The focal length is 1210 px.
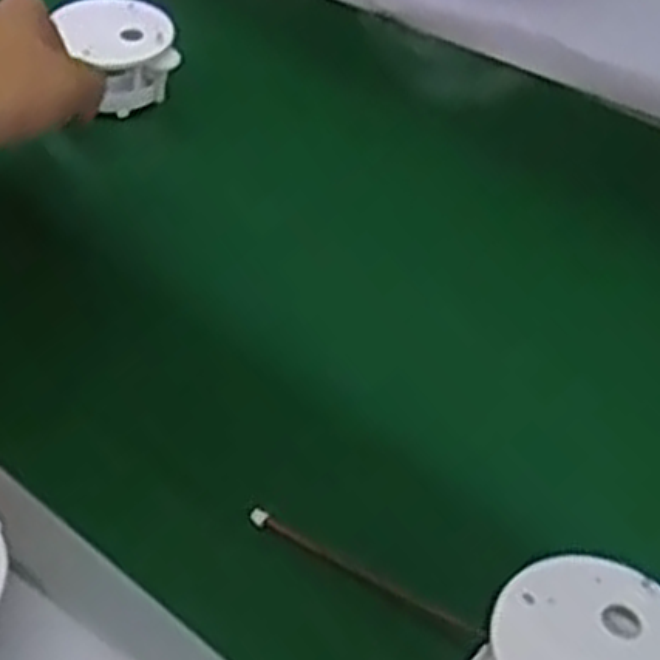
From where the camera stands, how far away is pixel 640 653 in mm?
377

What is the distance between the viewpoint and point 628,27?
0.741 metres

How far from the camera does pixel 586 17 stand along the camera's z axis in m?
0.740

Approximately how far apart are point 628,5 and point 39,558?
528mm

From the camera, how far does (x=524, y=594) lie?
385 mm

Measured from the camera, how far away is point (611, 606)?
386 mm

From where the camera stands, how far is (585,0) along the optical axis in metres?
0.746

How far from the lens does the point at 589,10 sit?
29.21 inches

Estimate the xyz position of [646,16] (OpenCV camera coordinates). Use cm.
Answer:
(19.4, -19.3, 75.0)

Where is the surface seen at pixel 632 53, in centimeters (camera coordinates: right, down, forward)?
(18.1, -16.6, 73.4)

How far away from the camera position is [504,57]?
675 mm

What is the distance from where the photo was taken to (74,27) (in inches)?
23.25

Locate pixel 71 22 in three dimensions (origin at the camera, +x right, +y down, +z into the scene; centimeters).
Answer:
(-13.0, -15.5, 59.3)
